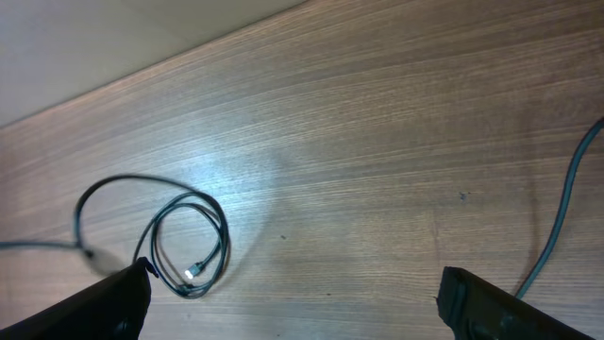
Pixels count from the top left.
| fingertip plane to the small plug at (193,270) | 28.1 cm |
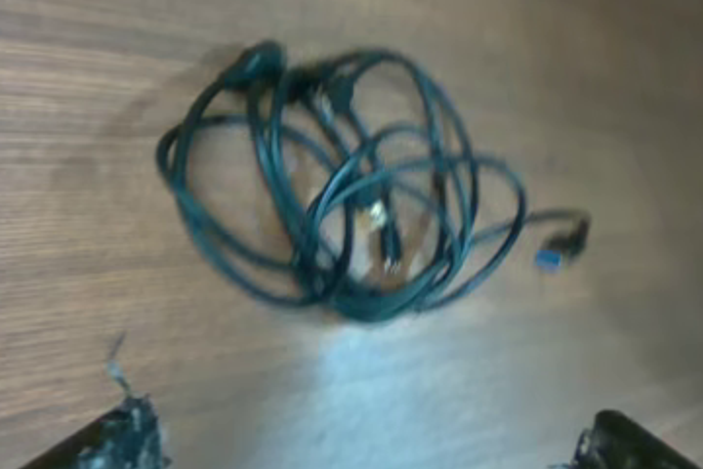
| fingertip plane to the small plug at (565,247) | 35.9 cm |
